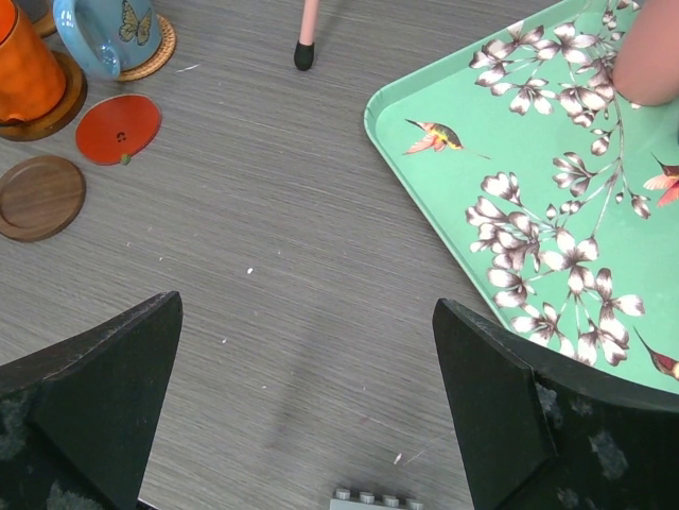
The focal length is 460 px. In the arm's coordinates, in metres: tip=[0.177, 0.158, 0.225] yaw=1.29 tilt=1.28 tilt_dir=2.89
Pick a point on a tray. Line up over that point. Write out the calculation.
Tray: at (589, 265)
Spot straight below the gripper: (332, 390)
Offset right in the image ≈ 0.209 m
Offset up in the image ≈ 0.096 m
Image right, in the arm's axes = (cos(yaw), sin(yaw)) = (cos(1.29), sin(1.29)) = (0.277, 0.961)
Image up, in the arm's axes = (-sin(yaw), cos(yaw)) = (-0.961, 0.277)
Move = offset right × image right + offset up × image up = 0.209 × (0.277, 0.961) + 0.096 × (-0.961, 0.277) = (-0.034, 0.227) m
New position = tip + move = (0.177, 0.158) + (-0.034, 0.227) = (0.143, 0.385) m
Distance to move = √((-0.034)² + 0.227²) = 0.230 m
Lined up already (within 0.02 m)? 0.230 ≥ 0.02, so no
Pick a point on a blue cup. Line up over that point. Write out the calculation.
Blue cup: at (108, 29)
Spot straight below the gripper: (332, 390)
Offset right in the image ≈ -0.200 m
Offset up in the image ≈ 0.313 m
Image right, in the arm's axes = (cos(yaw), sin(yaw)) = (cos(1.29), sin(1.29)) = (0.277, 0.961)
Image up, in the arm's axes = (-sin(yaw), cos(yaw)) = (-0.961, 0.277)
Move = offset right × image right + offset up × image up = -0.200 × (0.277, 0.961) + 0.313 × (-0.961, 0.277) = (-0.356, -0.105) m
New position = tip + move = (0.177, 0.158) + (-0.356, -0.105) = (-0.179, 0.053) m
Distance to move = √((-0.356)² + (-0.105)²) = 0.371 m
Lined up already (within 0.02 m)? 0.371 ≥ 0.02, so no
